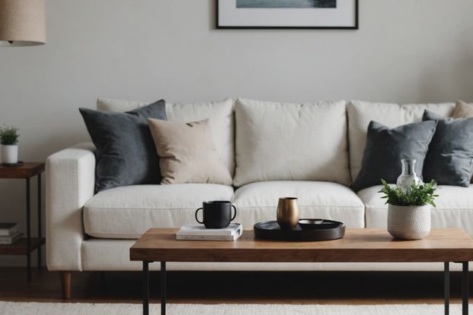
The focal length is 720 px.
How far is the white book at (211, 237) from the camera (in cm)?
254.1
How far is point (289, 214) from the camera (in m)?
2.61
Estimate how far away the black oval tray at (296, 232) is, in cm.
255.5
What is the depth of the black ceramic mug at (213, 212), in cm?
261.5
